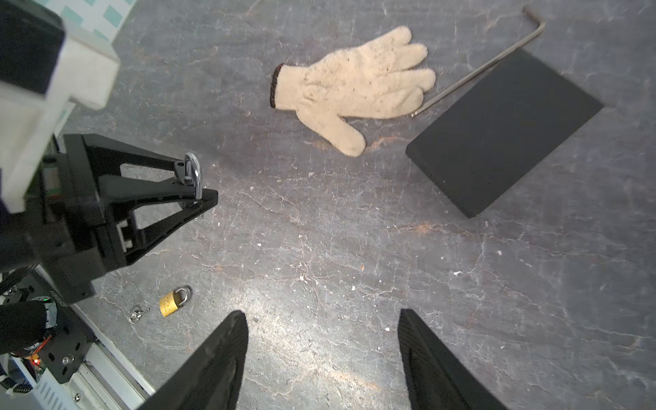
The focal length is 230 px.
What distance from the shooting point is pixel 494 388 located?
22.2 centimetres

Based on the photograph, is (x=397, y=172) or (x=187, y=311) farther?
(x=187, y=311)

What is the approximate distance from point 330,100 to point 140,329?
0.405m

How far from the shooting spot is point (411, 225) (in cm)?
26.9

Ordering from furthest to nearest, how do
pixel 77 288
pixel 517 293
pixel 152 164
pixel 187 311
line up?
pixel 187 311, pixel 517 293, pixel 152 164, pixel 77 288

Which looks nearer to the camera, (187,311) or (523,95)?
(523,95)

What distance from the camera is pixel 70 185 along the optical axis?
13.8 centimetres

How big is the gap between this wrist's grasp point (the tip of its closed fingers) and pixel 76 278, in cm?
15.4

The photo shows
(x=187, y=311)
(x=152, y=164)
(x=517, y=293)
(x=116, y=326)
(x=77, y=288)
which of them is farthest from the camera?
(x=116, y=326)

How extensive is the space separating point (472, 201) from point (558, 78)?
150 mm

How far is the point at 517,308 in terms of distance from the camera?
9.04 inches

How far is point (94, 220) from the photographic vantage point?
0.139 m

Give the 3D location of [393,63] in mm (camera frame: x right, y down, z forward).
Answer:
(95, -165, 305)

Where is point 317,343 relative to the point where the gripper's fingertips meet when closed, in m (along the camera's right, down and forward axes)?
(-0.005, 0.110, 0.173)

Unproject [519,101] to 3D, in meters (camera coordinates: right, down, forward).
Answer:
(0.208, -0.094, 0.242)

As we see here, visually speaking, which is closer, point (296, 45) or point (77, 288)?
point (77, 288)

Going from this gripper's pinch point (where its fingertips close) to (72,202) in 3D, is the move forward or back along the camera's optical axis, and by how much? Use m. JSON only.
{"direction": "forward", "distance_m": 0.037}

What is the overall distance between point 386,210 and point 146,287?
1.179 ft

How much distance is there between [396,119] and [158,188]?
0.267 m

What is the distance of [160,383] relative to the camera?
0.991ft

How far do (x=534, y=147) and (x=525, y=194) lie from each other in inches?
1.85

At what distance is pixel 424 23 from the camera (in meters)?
0.315

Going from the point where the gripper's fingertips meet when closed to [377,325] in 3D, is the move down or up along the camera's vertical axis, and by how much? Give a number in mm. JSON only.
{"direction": "down", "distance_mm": 84}

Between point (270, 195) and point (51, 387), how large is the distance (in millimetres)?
424

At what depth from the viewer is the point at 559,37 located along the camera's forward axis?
0.885 ft

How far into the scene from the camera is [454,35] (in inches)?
11.85

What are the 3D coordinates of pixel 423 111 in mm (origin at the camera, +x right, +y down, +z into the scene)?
(128, -101, 291)
